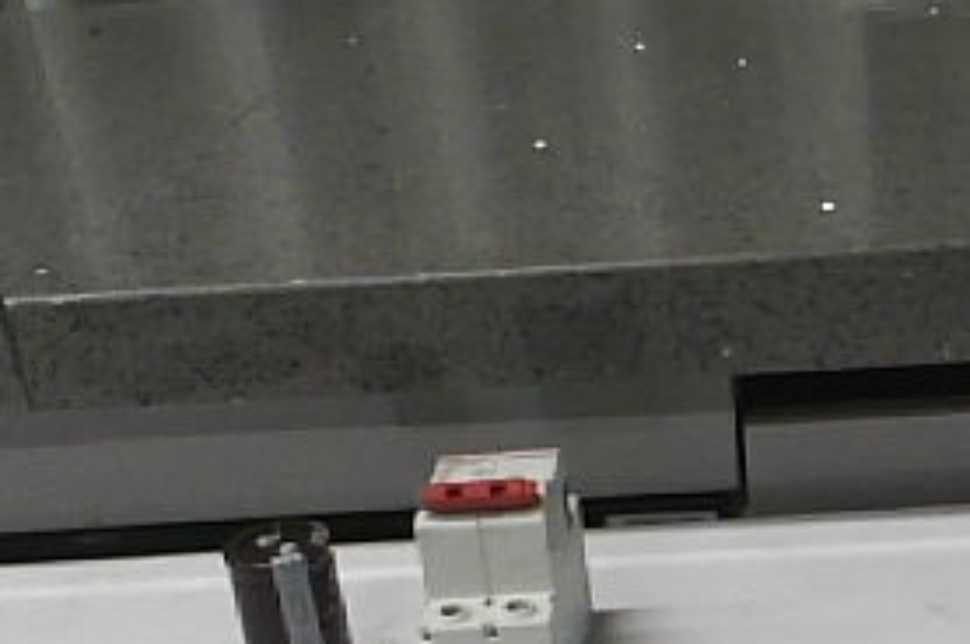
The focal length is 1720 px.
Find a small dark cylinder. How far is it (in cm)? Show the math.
Location: (281, 558)
Opposite edges: (240, 622), (342, 598)
Size in pixels = √((342 − 240)² + (622 − 598)²) = 105 px
Real size ≈ 2.9 cm
Distance from the camera = focal length × real size / size in pixels = 1720 × 2.9 / 105 = 47.5 cm
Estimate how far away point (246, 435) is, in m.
0.579
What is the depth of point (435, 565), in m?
0.456
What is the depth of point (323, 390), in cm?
55.3
